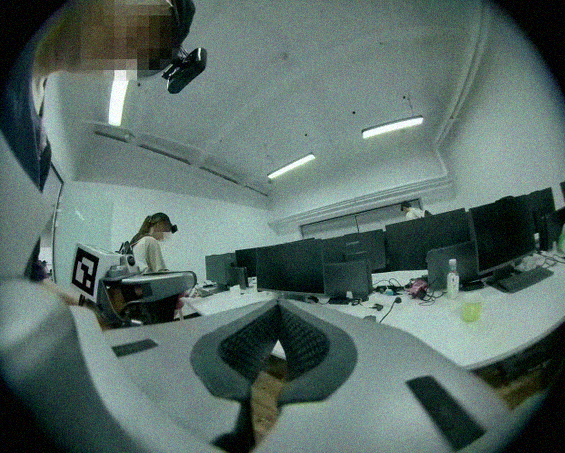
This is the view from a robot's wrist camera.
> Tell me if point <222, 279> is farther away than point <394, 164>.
No.
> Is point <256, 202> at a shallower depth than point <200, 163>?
No.
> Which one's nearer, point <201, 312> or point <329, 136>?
Point <201, 312>.
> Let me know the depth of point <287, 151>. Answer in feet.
~10.3 ft.
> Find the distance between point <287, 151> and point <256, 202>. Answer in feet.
~5.9 ft.
